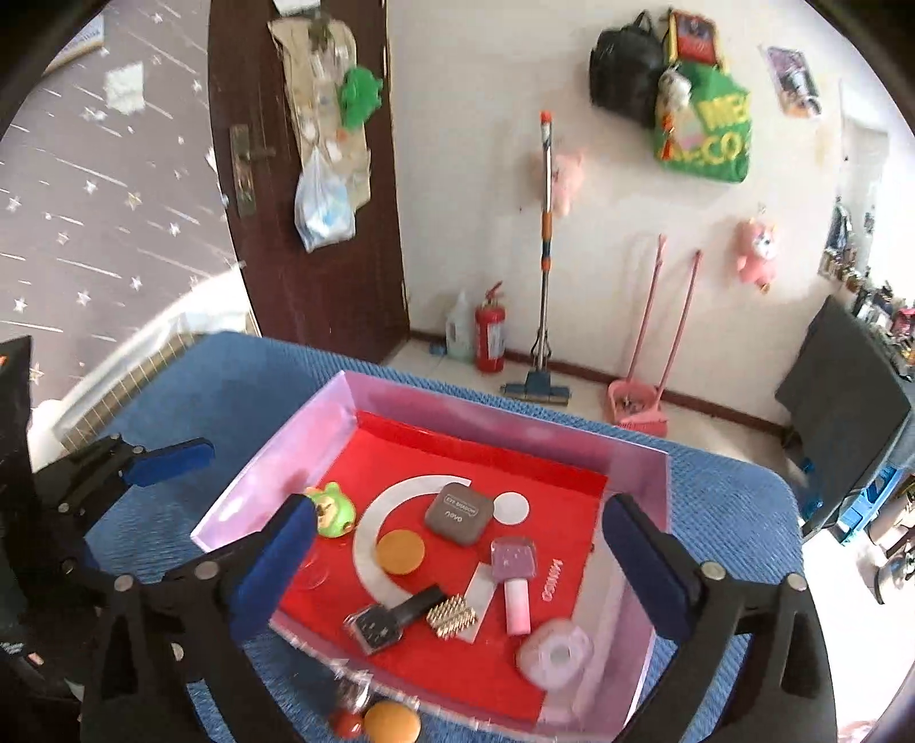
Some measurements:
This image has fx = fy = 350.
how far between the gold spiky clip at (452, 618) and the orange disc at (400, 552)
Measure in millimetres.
Straight line: 67 millimetres.
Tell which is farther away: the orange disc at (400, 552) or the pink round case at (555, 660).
The orange disc, by depth.
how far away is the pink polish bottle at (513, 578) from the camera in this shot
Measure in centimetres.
Around 22.7 centimetres.
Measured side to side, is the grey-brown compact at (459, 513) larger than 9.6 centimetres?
no
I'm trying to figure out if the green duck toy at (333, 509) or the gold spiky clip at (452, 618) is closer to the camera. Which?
The gold spiky clip is closer to the camera.
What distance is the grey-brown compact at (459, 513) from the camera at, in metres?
Looks like 0.271 metres.
